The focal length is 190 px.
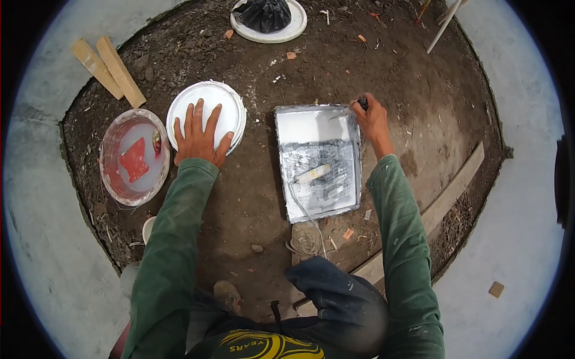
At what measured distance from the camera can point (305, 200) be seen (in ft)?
1.93

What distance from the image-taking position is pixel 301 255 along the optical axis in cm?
55.7

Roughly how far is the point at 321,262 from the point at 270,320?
0.50 m

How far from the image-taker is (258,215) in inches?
23.39

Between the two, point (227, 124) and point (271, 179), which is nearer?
point (227, 124)

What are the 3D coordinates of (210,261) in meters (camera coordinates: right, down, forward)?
(-0.277, 0.292, 0.582)

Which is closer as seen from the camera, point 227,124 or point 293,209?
point 227,124

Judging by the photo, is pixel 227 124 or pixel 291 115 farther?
pixel 291 115

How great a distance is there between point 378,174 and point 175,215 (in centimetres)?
40.0

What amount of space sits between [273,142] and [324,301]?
47.4cm

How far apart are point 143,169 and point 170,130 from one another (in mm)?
190

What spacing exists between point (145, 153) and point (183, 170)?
0.800 ft

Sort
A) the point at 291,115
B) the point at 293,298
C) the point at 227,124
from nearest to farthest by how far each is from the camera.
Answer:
the point at 227,124
the point at 291,115
the point at 293,298

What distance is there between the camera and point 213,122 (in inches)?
13.41

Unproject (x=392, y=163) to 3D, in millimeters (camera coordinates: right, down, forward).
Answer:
(214, -36, 331)

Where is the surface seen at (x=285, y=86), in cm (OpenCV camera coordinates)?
(-0.6, -32.2, 57.0)

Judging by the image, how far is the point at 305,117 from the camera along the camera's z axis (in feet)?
1.88

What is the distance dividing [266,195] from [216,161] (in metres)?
0.27

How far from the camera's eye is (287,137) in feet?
1.89

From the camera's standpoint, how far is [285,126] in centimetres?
57.4

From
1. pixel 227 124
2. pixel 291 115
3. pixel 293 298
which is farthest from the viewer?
pixel 293 298

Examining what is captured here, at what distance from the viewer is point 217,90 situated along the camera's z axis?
355mm

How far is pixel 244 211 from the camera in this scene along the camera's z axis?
0.58m
